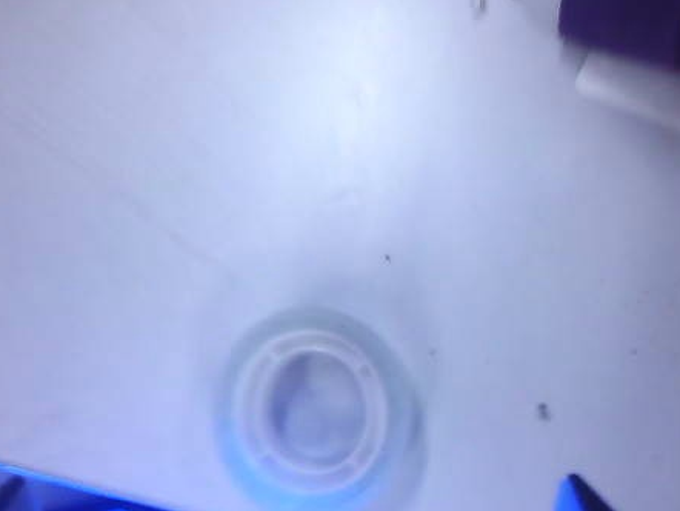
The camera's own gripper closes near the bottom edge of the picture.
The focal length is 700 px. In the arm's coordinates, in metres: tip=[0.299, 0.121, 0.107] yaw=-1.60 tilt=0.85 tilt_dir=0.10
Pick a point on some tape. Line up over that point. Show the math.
Tape: at (311, 416)
Spot straight below the gripper: (375, 458)
Gap right in the picture ≈ -0.016 m
Gap up in the picture ≈ 0.010 m
Picture right, in the arm's axes = (cos(yaw), sin(yaw)) = (cos(-1.60), sin(-1.60)) = (-0.029, -1.000)
Picture up, in the arm's axes = (-sin(yaw), cos(yaw)) = (1.000, -0.029)
Move = gap right × picture right + gap up × picture up = -0.016 × (-0.029, -1.000) + 0.010 × (1.000, -0.029) = (0.010, 0.016) m
Goal = tip + move = (0.299, 0.121) + (0.010, 0.016) = (0.309, 0.137) m
Length of the move = √(0.010² + 0.016²) = 0.019 m
Lined up to begin with (within 0.02 m)? 0.019 < 0.02, so yes
